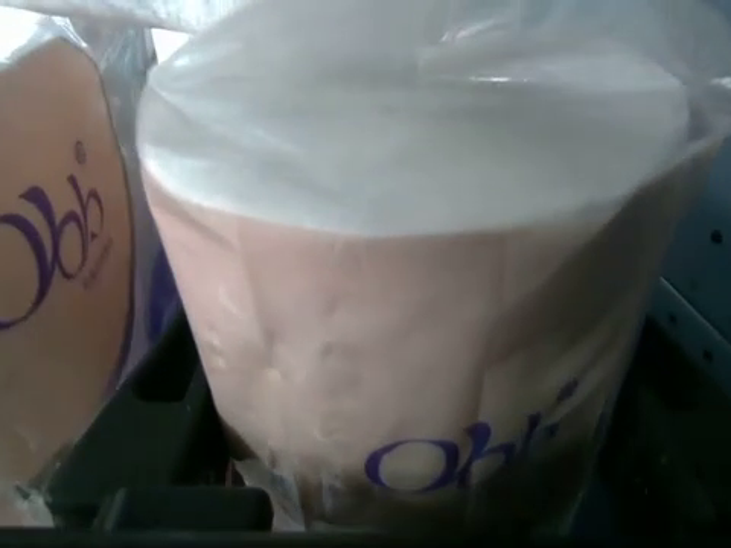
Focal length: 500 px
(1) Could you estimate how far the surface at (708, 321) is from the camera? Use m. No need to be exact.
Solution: ~0.23 m
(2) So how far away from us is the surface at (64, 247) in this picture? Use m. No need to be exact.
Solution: ~0.10 m
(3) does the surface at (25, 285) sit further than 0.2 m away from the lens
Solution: no
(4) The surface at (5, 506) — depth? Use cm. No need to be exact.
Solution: ~10 cm
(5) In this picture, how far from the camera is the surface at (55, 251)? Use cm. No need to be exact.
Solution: ~10 cm
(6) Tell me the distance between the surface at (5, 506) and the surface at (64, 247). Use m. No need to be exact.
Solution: ~0.06 m
